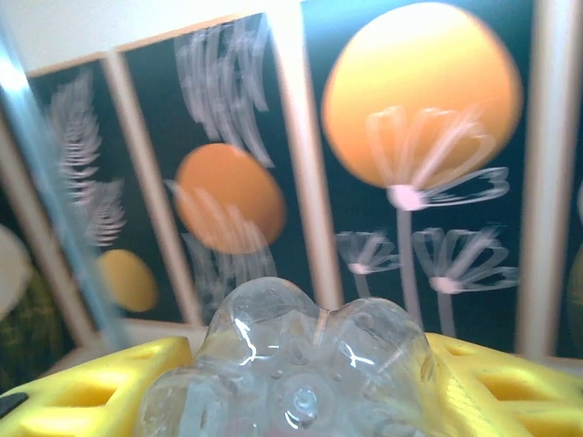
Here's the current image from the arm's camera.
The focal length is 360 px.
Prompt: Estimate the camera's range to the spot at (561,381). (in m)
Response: 0.065 metres

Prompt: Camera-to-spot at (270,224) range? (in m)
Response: 0.688 metres

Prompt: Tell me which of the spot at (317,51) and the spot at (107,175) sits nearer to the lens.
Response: The spot at (317,51)

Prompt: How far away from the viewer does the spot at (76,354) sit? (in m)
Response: 0.870 metres

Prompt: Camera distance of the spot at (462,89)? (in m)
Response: 0.495 metres

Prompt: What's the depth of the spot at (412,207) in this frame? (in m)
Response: 0.583 metres

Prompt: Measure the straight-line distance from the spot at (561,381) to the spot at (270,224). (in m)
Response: 0.630 metres

